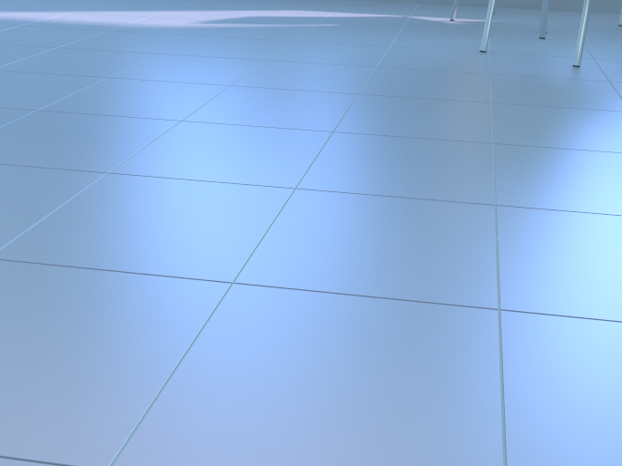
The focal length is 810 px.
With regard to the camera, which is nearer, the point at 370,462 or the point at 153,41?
the point at 370,462

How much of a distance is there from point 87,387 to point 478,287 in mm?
518

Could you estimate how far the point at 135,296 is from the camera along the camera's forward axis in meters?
1.05

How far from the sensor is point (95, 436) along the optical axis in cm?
78

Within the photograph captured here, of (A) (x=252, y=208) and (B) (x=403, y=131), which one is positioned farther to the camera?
(B) (x=403, y=131)

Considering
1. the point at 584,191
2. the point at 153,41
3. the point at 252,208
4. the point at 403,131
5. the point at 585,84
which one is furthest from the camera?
the point at 153,41

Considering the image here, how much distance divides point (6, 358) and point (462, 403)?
19.7 inches

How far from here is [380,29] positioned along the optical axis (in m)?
3.22

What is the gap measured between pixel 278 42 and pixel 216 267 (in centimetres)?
190

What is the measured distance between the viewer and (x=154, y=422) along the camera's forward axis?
801 millimetres

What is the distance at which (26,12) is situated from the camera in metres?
3.43

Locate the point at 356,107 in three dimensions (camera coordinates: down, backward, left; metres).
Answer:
(-0.31, -2.00, -0.11)

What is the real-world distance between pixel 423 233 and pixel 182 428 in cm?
58

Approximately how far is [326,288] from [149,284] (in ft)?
0.77

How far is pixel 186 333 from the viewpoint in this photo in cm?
96

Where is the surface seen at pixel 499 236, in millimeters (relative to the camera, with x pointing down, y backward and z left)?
(5, -1248, -295)

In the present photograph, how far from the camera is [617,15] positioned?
3816mm

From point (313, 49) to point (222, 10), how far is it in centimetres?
104

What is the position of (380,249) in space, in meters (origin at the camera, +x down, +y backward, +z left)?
(0.02, -1.19, -0.10)

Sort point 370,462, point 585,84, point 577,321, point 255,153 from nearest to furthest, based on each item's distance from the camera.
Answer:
1. point 370,462
2. point 577,321
3. point 255,153
4. point 585,84

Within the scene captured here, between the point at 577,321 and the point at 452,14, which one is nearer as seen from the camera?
the point at 577,321

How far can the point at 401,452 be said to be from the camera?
760mm

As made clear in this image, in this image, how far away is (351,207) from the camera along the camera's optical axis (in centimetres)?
136
